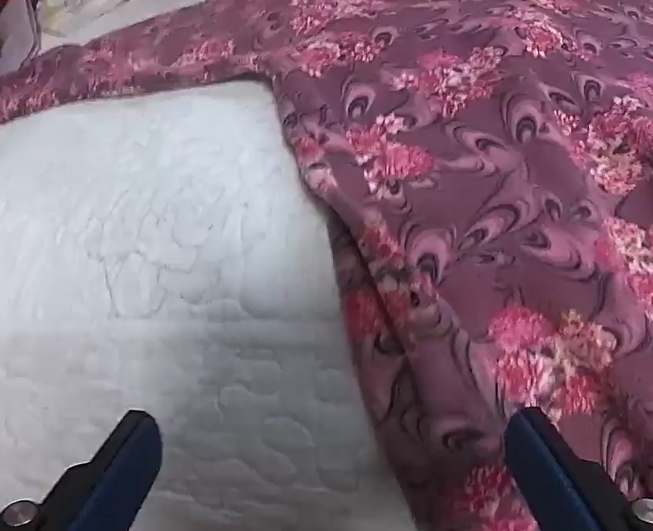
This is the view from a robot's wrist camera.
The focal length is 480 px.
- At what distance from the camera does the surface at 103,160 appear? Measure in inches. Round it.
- 16 inches
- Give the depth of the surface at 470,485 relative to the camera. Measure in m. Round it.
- 0.20 meters
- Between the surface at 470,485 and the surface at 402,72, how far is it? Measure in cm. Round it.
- 32 centimeters
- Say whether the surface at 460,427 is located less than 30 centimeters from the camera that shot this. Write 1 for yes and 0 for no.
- 1
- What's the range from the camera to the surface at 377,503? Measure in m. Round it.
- 0.25 meters
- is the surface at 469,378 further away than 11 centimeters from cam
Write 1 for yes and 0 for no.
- 1
